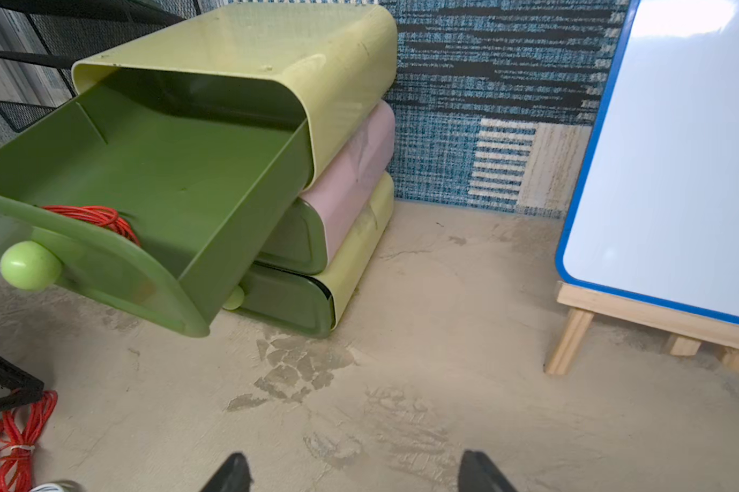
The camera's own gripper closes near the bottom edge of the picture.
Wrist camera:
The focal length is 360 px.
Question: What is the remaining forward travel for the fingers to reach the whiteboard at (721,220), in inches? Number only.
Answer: 7

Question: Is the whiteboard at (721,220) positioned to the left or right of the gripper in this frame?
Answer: right

